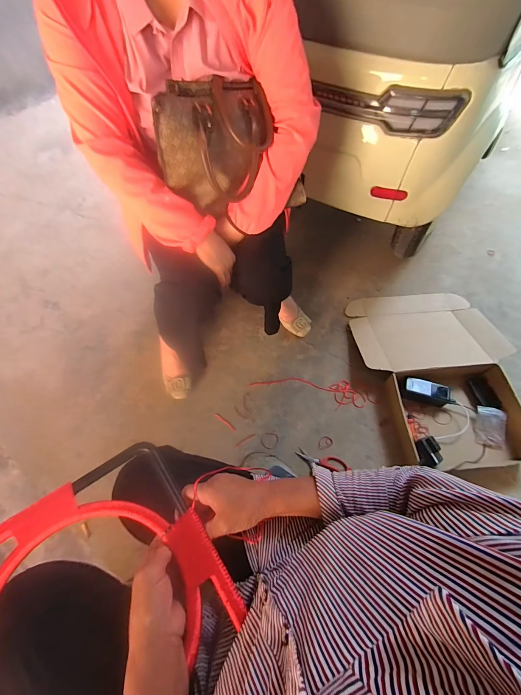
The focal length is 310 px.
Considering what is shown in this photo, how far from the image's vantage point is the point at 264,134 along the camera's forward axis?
58.2 centimetres

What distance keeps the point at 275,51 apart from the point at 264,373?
74.1 centimetres

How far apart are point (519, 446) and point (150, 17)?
1.20 metres

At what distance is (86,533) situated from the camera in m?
0.80

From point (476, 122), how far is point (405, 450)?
0.84 m

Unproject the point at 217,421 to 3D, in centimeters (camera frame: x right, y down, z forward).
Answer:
(-12.7, 22.0, 91.1)

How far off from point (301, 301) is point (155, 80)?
707 millimetres

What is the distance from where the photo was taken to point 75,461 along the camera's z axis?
90.3 cm

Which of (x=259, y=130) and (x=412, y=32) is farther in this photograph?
(x=412, y=32)

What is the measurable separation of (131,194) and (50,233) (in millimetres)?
1022

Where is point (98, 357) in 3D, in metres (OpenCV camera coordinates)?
(-0.558, 0.036, 1.050)

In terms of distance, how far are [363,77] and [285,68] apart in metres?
0.35

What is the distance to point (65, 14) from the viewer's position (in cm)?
43.6

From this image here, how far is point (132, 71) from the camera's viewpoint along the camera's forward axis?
20.23 inches

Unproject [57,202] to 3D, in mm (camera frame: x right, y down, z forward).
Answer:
(-913, -653, 1377)

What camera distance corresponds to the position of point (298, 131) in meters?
0.58

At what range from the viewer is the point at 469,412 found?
0.87m

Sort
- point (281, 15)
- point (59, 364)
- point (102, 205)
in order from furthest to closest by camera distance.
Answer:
point (102, 205), point (59, 364), point (281, 15)

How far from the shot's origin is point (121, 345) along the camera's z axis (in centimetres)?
107.5

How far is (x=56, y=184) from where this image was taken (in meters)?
1.43

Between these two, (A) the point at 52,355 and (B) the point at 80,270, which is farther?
(B) the point at 80,270

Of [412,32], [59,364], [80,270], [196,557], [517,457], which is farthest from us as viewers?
[80,270]

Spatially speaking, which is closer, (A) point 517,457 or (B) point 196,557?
(B) point 196,557
